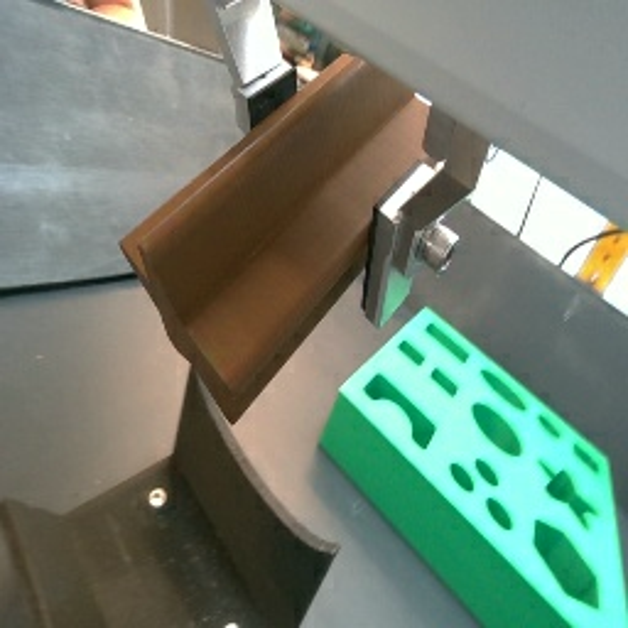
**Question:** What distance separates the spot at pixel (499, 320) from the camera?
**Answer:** 52.5 cm

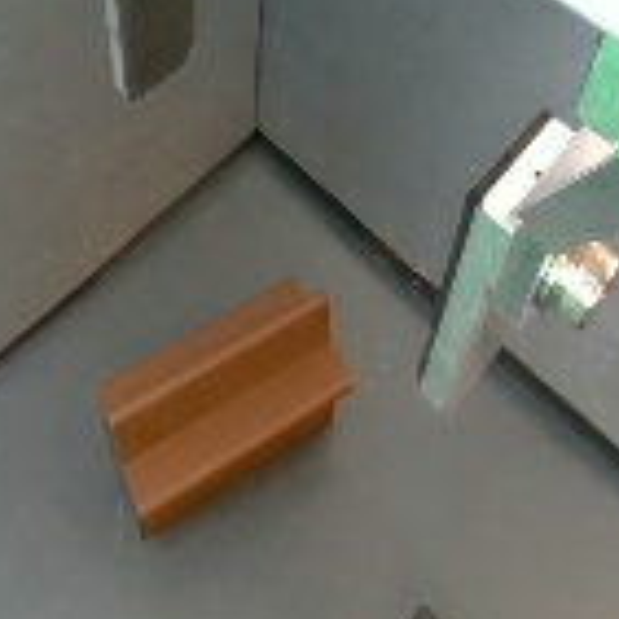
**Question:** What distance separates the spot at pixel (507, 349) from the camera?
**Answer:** 35.9 cm

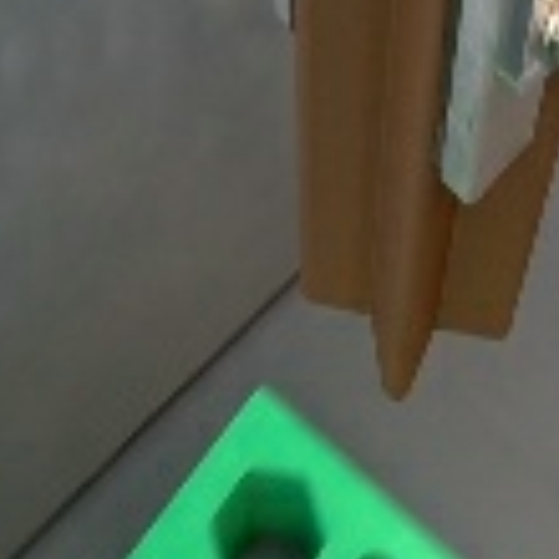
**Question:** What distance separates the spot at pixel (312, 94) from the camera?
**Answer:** 15.1 cm

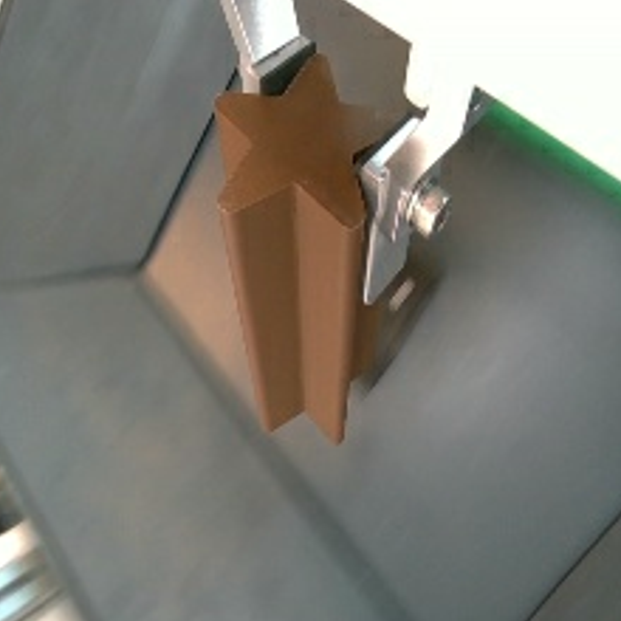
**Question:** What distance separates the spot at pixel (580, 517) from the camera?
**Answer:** 38.0 cm

